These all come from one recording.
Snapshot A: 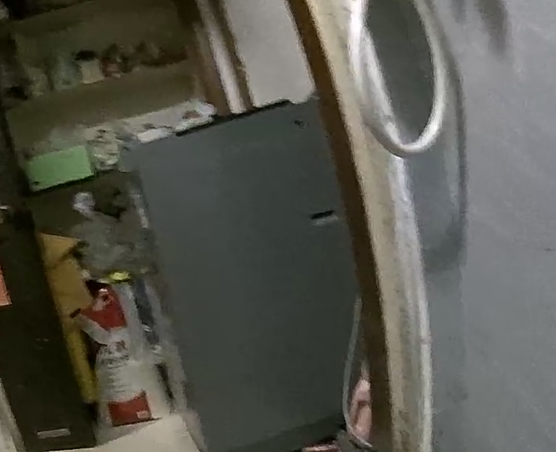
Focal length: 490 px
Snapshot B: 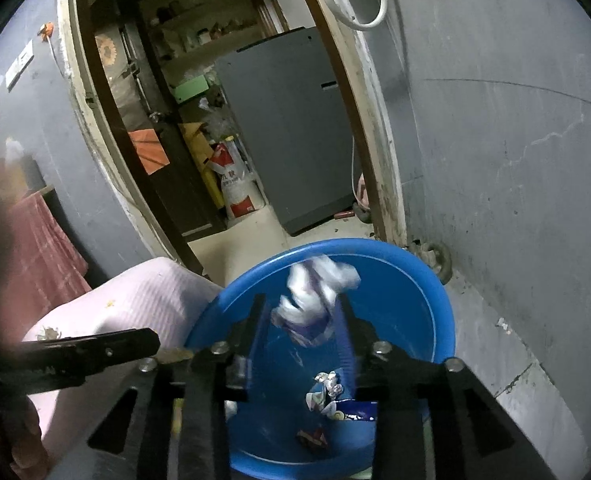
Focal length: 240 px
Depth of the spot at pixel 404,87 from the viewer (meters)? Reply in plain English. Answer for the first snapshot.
Depth: 0.77 m.

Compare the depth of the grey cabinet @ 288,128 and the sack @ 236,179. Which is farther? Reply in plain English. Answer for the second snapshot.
The sack lies farther out.

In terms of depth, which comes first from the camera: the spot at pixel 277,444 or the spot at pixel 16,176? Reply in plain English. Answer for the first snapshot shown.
I'd say the spot at pixel 277,444.

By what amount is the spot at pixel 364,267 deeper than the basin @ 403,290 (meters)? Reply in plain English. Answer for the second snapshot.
The gap is 0.04 m.

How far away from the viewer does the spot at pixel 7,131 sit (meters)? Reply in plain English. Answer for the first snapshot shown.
Approximately 1.37 m.

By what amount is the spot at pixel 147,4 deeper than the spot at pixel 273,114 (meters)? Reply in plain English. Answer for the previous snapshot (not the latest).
0.77 m more distance.

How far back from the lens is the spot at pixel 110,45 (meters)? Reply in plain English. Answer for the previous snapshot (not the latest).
Roughly 1.88 m from the viewpoint.

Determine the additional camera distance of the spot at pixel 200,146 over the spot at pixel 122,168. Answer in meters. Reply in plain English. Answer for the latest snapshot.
Roughly 0.83 m farther from the camera.

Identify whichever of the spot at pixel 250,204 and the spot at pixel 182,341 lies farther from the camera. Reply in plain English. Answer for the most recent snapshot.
The more distant is the spot at pixel 250,204.

